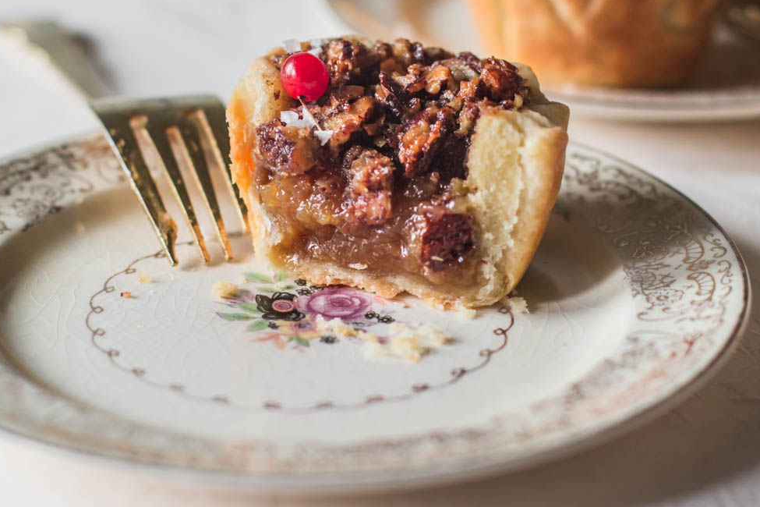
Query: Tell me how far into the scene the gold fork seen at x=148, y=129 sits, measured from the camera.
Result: 43.6 cm
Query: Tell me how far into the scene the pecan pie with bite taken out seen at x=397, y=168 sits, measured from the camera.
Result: 39.8 cm
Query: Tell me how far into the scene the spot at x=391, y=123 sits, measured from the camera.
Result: 40.0 cm
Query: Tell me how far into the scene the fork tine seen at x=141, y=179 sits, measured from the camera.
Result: 42.1 cm
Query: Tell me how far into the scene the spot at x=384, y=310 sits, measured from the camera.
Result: 39.0 cm
